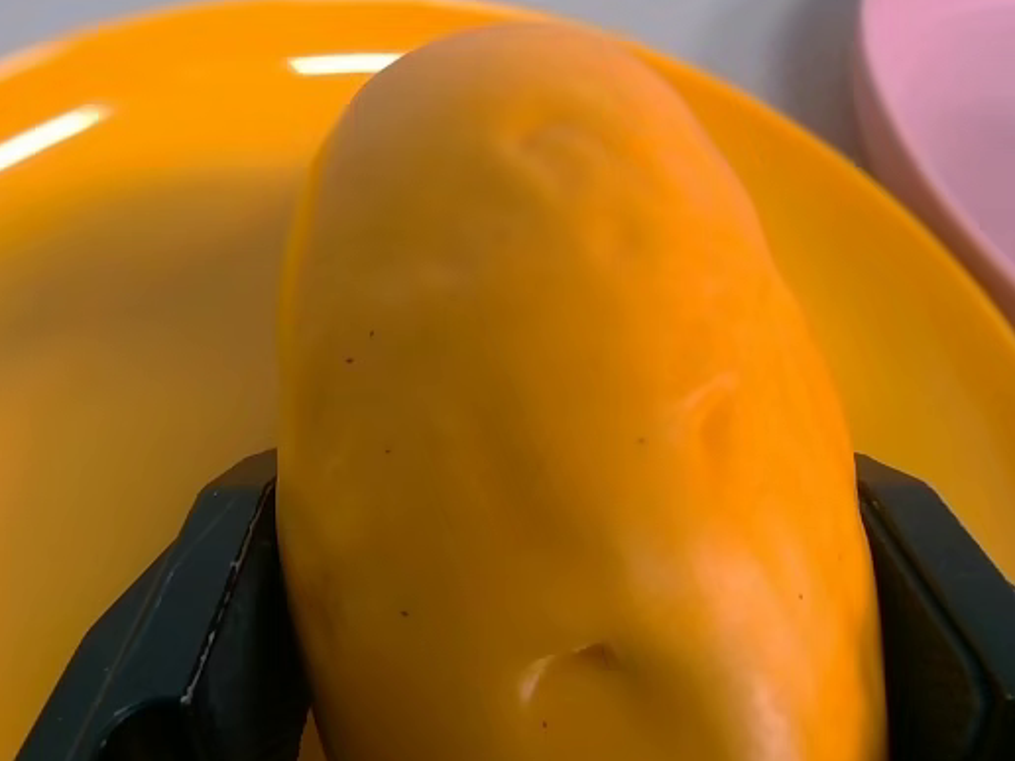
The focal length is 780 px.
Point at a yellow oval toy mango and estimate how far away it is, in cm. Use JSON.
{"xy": [579, 555], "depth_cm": 5.8}
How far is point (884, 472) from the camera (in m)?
0.079
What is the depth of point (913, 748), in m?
0.065
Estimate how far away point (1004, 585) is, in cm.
6.5
